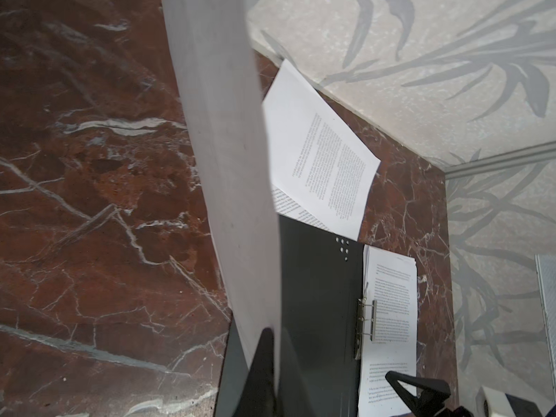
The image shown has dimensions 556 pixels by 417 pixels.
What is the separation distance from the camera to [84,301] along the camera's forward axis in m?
0.229

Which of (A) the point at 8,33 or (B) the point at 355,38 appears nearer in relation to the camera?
(A) the point at 8,33

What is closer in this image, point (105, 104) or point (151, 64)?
point (105, 104)

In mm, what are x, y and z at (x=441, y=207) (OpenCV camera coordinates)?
(520, -4, 753)

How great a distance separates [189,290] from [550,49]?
66.6 centimetres

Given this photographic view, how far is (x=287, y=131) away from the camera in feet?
1.339

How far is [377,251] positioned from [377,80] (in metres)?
0.333

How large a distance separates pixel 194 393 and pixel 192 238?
170 millimetres

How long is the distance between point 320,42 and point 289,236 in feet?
1.054

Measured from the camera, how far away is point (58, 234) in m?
0.224

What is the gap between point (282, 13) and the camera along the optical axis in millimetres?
368

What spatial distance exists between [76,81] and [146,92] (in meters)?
0.066

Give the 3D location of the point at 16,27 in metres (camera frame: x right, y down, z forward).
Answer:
(-0.252, -0.163, 0.223)

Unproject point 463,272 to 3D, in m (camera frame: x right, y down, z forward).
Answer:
(0.591, 0.190, 0.756)

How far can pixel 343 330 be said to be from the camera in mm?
431

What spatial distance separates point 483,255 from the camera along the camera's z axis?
72.5 centimetres

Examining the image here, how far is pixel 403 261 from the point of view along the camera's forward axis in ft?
1.894

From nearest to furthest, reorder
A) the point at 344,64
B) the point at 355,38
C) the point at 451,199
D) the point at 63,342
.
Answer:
the point at 63,342, the point at 355,38, the point at 344,64, the point at 451,199

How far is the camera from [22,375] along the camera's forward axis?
200mm

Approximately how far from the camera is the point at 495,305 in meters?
0.684

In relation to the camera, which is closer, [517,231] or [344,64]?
[344,64]

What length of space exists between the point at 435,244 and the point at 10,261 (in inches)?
33.57

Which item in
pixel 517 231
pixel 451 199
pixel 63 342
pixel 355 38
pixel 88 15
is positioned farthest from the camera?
pixel 451 199
